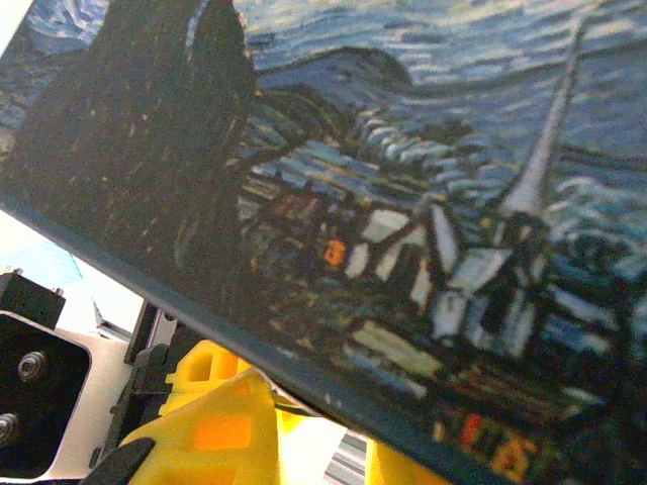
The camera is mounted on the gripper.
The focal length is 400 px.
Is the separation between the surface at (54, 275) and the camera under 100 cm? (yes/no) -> yes
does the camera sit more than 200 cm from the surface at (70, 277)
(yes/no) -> no
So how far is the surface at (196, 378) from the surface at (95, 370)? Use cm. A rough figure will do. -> It comes to 5 cm.
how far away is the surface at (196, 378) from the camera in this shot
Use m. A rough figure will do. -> 0.14 m, roughly.
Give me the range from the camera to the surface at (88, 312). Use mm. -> It's about 696 mm away.
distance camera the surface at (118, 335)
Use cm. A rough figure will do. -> Roughly 65 cm from the viewpoint.
